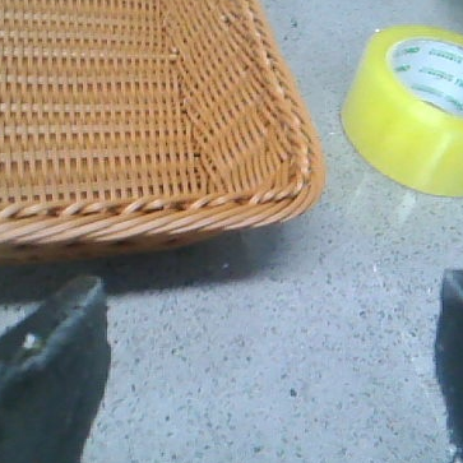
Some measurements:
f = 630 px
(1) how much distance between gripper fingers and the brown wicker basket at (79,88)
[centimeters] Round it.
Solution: around 27 centimeters
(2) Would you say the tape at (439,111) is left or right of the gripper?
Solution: right
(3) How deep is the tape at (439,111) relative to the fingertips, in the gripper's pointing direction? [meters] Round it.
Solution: around 0.24 meters
